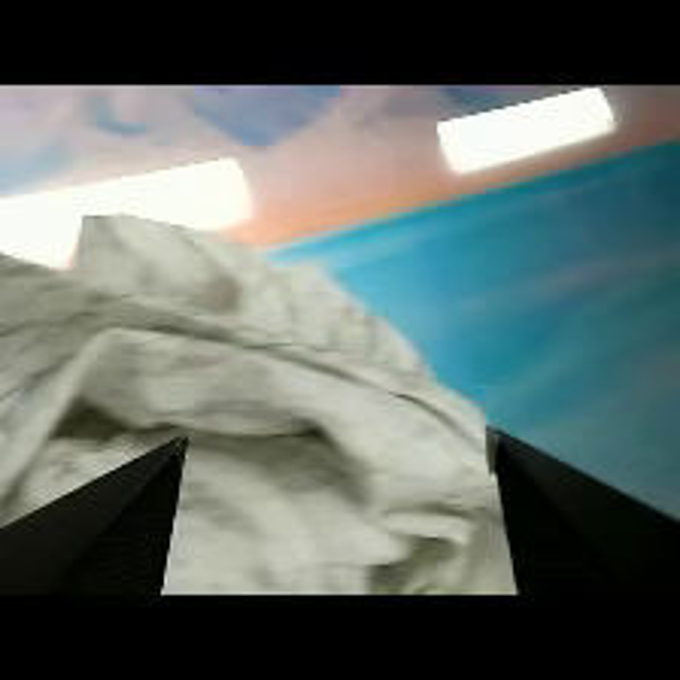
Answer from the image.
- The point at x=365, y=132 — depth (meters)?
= 0.512
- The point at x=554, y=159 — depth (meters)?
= 0.576
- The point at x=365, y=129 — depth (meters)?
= 0.513
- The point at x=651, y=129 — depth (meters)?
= 0.588
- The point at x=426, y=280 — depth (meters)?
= 0.509
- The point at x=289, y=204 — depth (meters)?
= 0.477
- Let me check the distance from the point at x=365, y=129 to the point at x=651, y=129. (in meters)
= 0.248
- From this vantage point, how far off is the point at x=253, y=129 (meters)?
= 0.477
